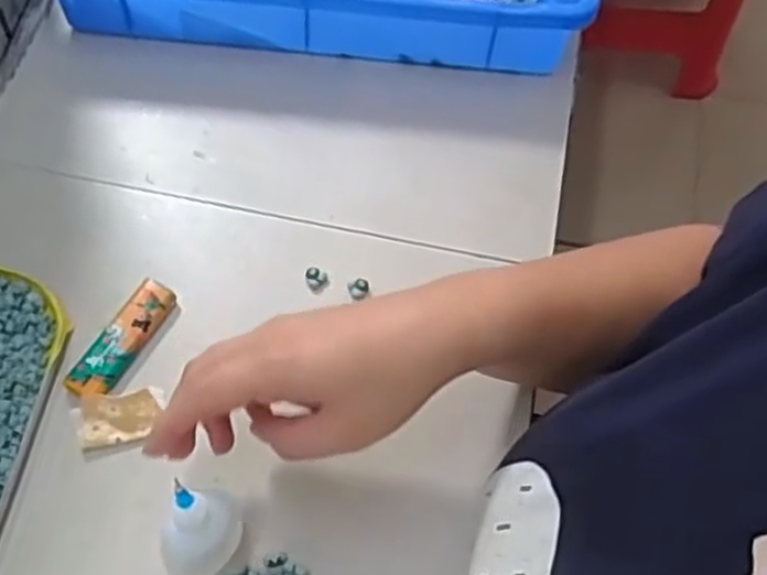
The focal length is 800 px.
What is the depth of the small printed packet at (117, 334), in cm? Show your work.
Edges: (166, 286), (78, 397)
Actual size ≈ 8.0 cm
Apparent size = √((166 − 78)² + (397 − 286)²) = 142 px
Depth = focal length × actual size ÷ apparent size = 800 × 8.0 ÷ 142 = 45.1 cm
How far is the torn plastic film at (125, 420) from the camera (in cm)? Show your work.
Edges: (77, 417), (164, 405)
Actual size ≈ 4.8 cm
Apparent size = √((164 − 77)² + (417 − 405)²) = 88 px
Depth = focal length × actual size ÷ apparent size = 800 × 4.8 ÷ 88 = 43.6 cm
